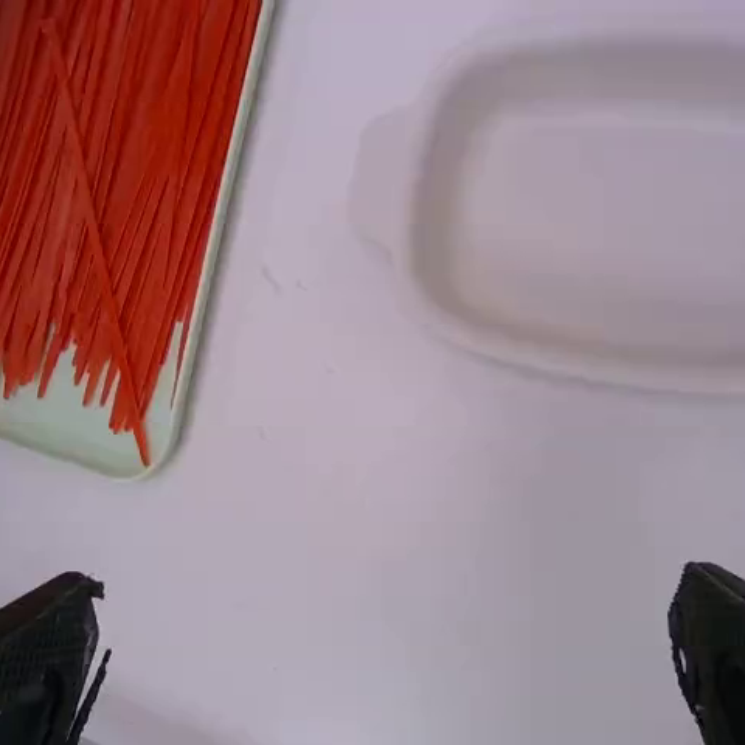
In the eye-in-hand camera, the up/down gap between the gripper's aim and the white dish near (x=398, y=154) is 4.5 cm up.
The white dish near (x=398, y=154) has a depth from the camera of 26.9 cm.
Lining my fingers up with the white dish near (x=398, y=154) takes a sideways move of 0.5 cm to the right.
